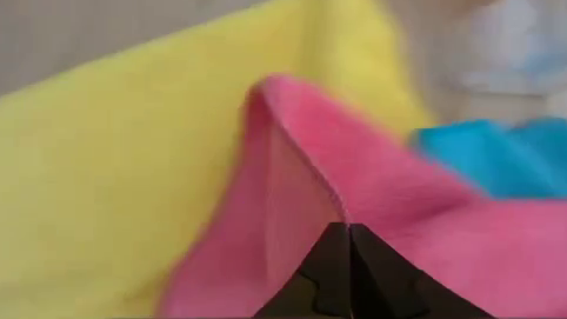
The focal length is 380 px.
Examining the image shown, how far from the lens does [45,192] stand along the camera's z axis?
171 mm

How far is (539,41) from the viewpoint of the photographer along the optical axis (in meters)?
0.33

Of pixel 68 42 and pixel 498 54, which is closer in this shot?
pixel 68 42

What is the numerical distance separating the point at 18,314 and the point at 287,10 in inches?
7.49

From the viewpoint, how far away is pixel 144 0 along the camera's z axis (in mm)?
212

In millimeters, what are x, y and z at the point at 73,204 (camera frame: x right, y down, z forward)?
(-90, 20, 173)

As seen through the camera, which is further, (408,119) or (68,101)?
(408,119)

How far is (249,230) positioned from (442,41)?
0.696 feet

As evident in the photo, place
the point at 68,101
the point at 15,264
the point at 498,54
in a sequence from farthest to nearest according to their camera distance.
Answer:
1. the point at 498,54
2. the point at 68,101
3. the point at 15,264

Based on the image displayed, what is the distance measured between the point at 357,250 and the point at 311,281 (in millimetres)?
20

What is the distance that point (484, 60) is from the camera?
298 millimetres

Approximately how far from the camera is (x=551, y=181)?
8.91 inches

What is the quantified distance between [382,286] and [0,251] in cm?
16.1

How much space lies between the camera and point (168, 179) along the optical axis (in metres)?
0.19

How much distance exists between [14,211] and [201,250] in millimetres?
77

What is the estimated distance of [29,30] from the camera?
18.9 centimetres

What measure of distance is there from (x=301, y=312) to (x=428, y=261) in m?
0.14

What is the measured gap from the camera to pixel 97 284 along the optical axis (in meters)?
0.17

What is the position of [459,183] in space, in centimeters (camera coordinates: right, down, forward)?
(9.4, 1.3, 19.7)

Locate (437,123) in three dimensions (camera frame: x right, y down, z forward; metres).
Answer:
(0.109, -0.026, 0.263)

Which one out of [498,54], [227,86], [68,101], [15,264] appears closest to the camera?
[15,264]

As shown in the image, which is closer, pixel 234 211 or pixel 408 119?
pixel 234 211

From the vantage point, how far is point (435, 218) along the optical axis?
0.19 m
